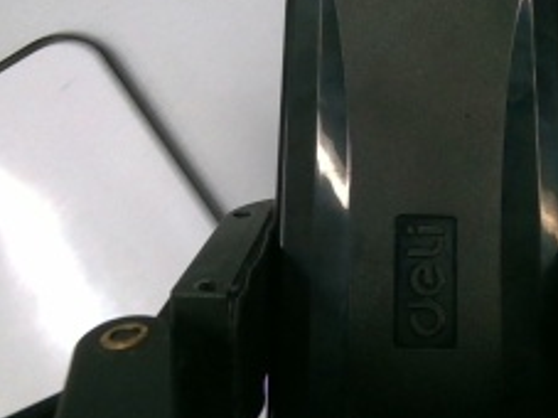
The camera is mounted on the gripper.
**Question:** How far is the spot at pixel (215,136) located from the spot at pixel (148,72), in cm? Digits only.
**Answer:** 3.5

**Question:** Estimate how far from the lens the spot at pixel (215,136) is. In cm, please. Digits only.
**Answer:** 18.2

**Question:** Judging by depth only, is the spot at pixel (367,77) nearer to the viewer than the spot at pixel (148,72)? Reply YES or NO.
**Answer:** YES

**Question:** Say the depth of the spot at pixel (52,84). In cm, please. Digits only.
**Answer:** 19.5

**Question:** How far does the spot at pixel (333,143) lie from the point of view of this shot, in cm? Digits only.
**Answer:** 7.9

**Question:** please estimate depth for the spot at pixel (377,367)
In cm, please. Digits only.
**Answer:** 7.3

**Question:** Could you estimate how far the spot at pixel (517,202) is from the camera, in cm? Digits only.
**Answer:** 7.4

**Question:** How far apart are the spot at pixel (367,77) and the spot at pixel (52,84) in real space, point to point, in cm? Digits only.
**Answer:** 14.8

